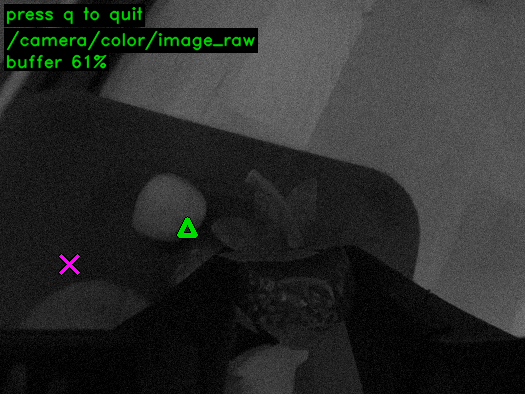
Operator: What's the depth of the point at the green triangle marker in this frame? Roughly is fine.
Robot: About 145 mm.
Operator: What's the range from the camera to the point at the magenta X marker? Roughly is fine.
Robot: 140 mm or so.
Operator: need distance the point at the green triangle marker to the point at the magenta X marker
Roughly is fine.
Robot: 49 mm or so.
